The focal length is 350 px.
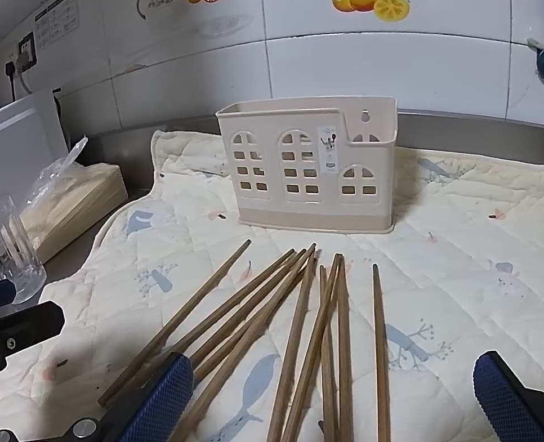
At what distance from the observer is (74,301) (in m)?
0.343

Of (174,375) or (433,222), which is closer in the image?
(174,375)

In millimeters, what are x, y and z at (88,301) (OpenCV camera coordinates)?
(-211, 83, 345)

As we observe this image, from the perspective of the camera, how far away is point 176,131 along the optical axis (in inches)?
20.78

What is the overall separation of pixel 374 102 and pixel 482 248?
0.200 m

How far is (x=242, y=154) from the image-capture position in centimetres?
38.9

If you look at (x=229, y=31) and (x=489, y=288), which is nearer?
(x=489, y=288)

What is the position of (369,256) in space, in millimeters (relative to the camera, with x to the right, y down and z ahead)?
(98, 35, 337)

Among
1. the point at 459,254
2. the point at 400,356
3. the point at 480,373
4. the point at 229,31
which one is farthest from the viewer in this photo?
the point at 229,31

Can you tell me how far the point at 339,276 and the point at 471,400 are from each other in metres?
0.165

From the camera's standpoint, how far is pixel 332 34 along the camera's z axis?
415mm

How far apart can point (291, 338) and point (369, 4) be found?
40.5cm

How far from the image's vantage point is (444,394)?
18.9 cm

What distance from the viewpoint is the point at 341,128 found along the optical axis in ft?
1.065

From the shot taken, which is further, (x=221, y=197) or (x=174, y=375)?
(x=221, y=197)

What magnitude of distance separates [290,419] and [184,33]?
1.770ft

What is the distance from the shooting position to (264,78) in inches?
19.00

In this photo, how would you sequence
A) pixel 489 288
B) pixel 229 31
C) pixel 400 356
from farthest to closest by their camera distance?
pixel 229 31
pixel 489 288
pixel 400 356

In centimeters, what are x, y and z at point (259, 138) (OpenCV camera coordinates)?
(-1.5, -8.8, 36.6)

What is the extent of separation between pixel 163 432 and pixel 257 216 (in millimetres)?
349

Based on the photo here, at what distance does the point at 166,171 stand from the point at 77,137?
323mm

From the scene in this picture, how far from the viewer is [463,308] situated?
254mm

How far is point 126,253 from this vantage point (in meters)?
0.422
